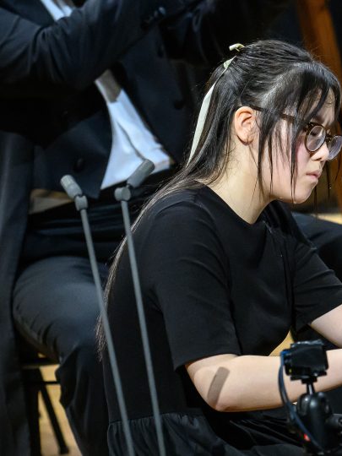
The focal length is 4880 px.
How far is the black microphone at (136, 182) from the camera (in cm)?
698.9
